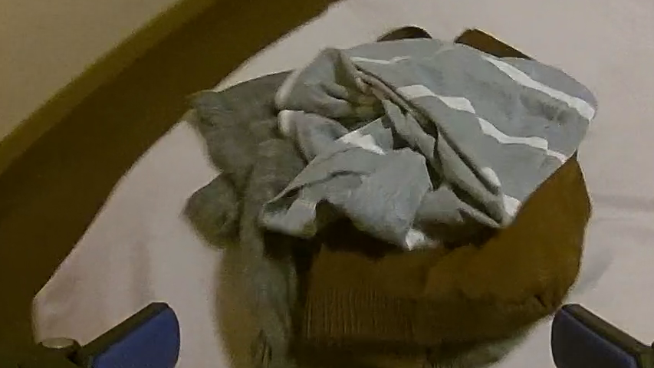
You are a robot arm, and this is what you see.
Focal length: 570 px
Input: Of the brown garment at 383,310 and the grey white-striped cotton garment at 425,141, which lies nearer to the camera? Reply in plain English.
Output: The brown garment, it seems.
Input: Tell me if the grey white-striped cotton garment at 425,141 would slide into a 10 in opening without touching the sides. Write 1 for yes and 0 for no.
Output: 1
